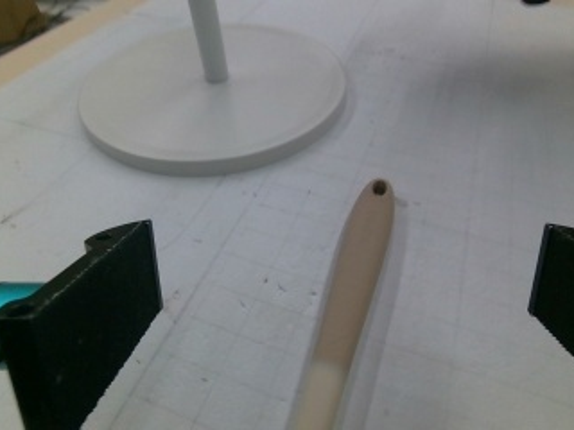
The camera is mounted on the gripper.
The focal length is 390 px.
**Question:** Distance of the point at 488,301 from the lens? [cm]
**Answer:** 18.8cm

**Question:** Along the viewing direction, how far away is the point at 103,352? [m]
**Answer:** 0.070m

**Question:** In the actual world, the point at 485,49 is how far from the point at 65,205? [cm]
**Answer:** 38.3cm

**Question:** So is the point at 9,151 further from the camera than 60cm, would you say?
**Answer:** no

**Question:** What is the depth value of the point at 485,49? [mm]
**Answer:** 367mm

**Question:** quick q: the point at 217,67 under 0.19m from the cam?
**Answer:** no

